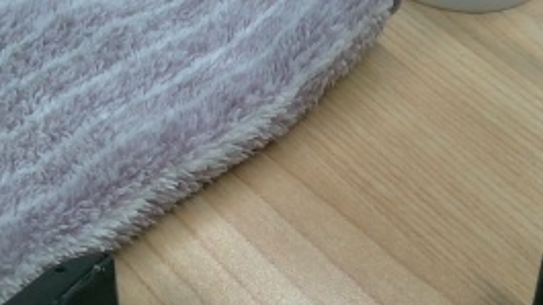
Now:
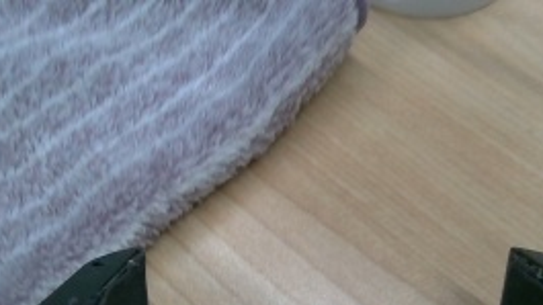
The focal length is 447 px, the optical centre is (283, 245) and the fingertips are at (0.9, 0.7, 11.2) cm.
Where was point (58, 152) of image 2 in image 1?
[58, 116]
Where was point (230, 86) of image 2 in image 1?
[252, 60]
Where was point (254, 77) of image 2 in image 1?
[280, 51]
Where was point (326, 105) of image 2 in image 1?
[351, 92]
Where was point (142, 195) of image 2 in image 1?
[149, 168]
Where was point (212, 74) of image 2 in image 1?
[232, 47]
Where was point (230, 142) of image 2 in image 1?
[249, 119]
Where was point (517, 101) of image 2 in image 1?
out of view
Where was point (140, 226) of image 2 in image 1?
[144, 202]
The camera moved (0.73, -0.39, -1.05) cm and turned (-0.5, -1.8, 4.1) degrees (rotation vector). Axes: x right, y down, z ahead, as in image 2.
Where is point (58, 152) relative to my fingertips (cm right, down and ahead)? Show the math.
In image 1: (58, 116)
Lens distortion: small
Corrected for the turn = (58, 116) rotated by (0.5, 1.8, -4.1) degrees = (66, 130)
Shift in y = 130 - 152 = -22 px
Pixels from centre = 130 - 245 = -115 px
Depth = (focal length * move down - pixels from centre * move ahead) / shift = (447 * (-0.39) - (-115) * (-1.05)) / (-22) = (-174.33 - 120.75) / (-22) = -295.08 / (-22) = 13.4 cm
Right of the camera = (x - centre x) * depth / focal length = (58 - 283) * 13.4 / 447 = -6.7 cm
Down from the camera = (y - centre y) * depth / focal length = (152 - 245) * 13.4 / 447 = -2.8 cm
Offset = (right, down, depth) - fingertips = (-6.7, -2.8, 13.4) - (0.9, 0.7, 11.2) = (-7.6, -3.5, 2.2) cm
Between the fingers? no
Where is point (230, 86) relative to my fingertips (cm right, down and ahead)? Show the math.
In image 1: (252, 60)
Lens distortion: small
Corrected for the turn = (252, 60) rotated by (0.5, 1.8, -4.1) degrees = (253, 58)
Shift in y = 58 - 86 = -28 px
Pixels from centre = 58 - 245 = -187 px
Depth = (focal length * move down - pixels from centre * move ahead) / shift = (447 * (-0.39) - (-187) * (-1.05)) / (-28) = (-174.33 - 196.35) / (-28) = -370.68 / (-28) = 13.2 cm
Right of the camera = (x - centre x) * depth / focal length = (230 - 283) * 13.2 / 447 = -1.6 cm
Down from the camera = (y - centre y) * depth / focal length = (86 - 245) * 13.2 / 447 = -4.7 cm
Offset = (right, down, depth) - fingertips = (-1.6, -4.7, 13.2) - (0.9, 0.7, 11.2) = (-2.5, -5.4, 2.0) cm
Between the fingers? no
